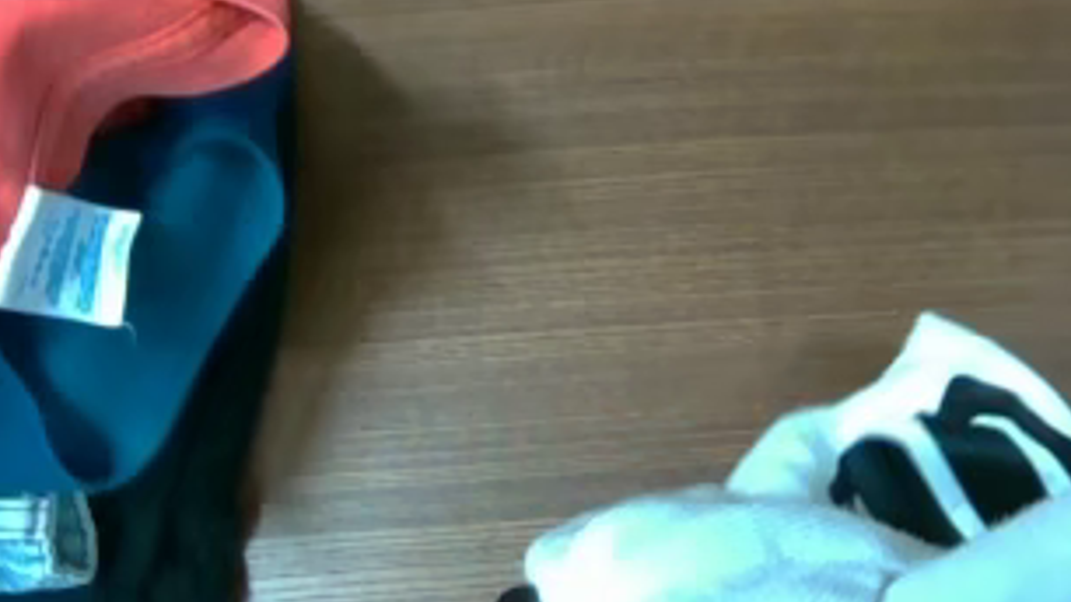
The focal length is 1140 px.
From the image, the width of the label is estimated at 3.2 centimeters.
